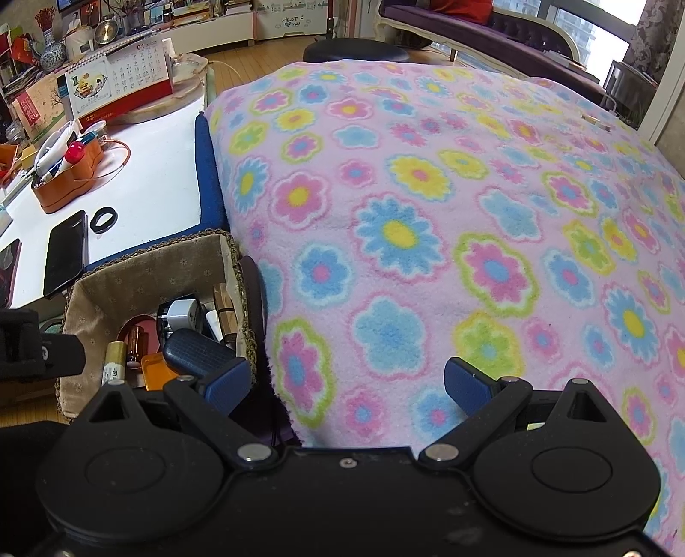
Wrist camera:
the basket at (x=149, y=274) camera depth: 32.2 cm
the spot at (x=489, y=58) camera depth: 117.8 cm
the desk calendar at (x=115, y=84) camera depth: 45.9 cm
the blanket at (x=427, y=240) camera depth: 24.2 cm
the spot at (x=423, y=170) camera depth: 28.8 cm
the spot at (x=251, y=30) camera depth: 176.9 cm
camera-to-spot at (x=527, y=342) distance: 19.7 cm
distance between the blanket at (x=427, y=240) and the basket at (x=149, y=274): 30.7 cm
